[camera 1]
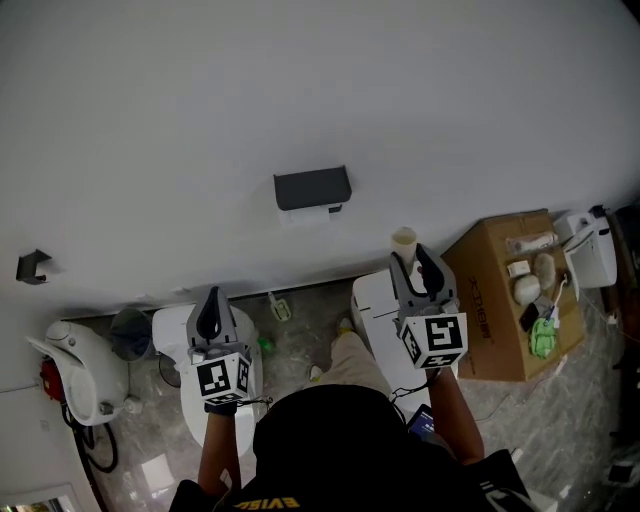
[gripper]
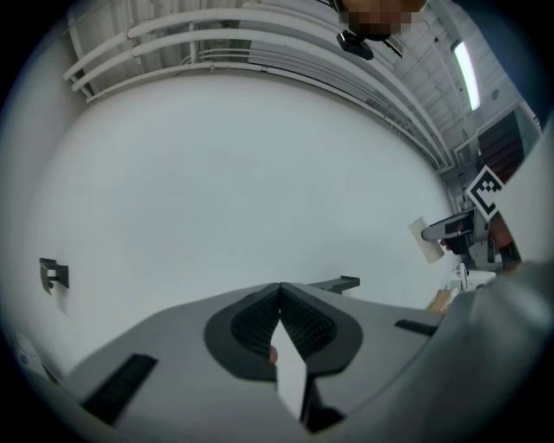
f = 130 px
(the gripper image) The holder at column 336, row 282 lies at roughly thirteen inches from the camera.
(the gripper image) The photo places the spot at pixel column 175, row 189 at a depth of thirteen inches.
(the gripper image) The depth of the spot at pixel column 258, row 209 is fifteen inches.
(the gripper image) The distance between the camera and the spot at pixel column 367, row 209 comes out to twenty inches.
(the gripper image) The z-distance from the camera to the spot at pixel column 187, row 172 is fourteen inches.
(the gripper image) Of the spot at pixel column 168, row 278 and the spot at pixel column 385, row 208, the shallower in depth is the spot at pixel column 168, row 278.
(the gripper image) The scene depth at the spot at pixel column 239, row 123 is nineteen inches.
